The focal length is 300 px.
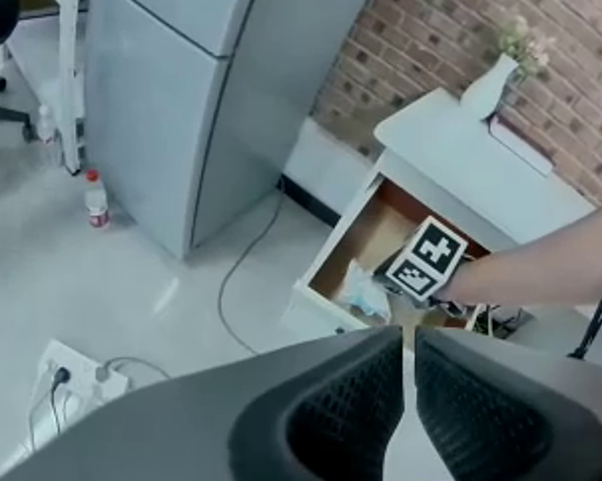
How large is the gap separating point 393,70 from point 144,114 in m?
0.788

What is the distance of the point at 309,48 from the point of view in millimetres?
766

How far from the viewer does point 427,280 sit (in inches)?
14.29

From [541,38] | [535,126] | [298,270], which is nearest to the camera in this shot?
[541,38]

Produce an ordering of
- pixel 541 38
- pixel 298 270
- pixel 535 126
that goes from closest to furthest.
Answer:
pixel 541 38
pixel 535 126
pixel 298 270

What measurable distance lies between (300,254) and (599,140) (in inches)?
48.12

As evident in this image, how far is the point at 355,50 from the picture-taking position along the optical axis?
95.0 cm

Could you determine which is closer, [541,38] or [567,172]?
[541,38]

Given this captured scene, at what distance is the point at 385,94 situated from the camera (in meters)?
0.984

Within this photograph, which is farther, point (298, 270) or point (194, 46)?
point (298, 270)

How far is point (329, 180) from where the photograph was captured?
128.9cm

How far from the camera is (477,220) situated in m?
0.456

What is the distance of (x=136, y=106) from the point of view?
72.9 cm

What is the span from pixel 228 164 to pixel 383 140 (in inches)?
22.28

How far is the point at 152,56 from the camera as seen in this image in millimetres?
608

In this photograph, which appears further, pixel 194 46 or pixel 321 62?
pixel 321 62

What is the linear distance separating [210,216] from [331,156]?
52.7 centimetres

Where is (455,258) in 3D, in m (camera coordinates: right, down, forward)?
(0.191, 0.029, 0.350)

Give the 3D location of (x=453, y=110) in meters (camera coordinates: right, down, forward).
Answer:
(0.416, -0.367, 0.721)

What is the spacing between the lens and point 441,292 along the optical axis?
1.237 ft

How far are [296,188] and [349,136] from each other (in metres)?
0.365

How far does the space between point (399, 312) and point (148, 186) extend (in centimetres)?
75.8

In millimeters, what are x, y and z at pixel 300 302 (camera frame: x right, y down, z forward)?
(-3, 99, 506)
